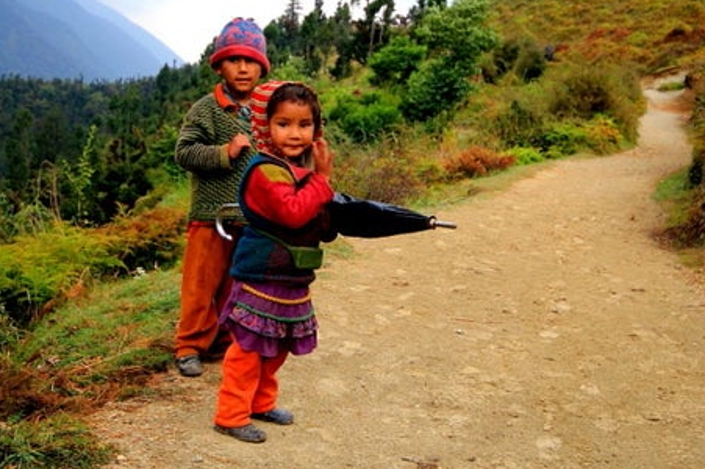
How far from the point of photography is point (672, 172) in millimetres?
11196

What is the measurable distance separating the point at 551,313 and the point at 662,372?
1.28 m

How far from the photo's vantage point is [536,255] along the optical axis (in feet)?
24.3

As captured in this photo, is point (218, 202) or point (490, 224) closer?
point (218, 202)

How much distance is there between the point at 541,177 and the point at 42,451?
9.94m

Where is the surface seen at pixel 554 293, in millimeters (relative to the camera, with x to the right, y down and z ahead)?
(1884, 540, 6219)

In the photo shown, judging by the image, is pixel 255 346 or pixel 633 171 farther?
pixel 633 171

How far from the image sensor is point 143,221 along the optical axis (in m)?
7.28

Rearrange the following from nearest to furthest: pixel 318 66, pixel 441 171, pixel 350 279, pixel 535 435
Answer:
pixel 535 435, pixel 350 279, pixel 441 171, pixel 318 66

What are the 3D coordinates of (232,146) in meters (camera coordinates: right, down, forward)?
(-0.61, -0.46, 3.42)

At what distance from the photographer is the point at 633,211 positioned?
9.20 metres

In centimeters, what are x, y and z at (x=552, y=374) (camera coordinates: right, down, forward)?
(133, 92, 448)

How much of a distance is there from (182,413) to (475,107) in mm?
13491

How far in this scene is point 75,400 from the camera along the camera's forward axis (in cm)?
323

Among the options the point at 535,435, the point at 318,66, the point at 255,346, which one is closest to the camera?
the point at 255,346

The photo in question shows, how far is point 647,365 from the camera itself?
4637mm

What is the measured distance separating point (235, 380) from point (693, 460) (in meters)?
2.28

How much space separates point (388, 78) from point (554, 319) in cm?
1494

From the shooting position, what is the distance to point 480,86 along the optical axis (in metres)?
18.0

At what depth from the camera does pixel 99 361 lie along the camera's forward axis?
12.3 ft

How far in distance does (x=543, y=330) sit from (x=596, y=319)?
0.57 meters

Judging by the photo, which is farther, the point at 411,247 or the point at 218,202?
the point at 411,247

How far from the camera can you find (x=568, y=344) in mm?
5006
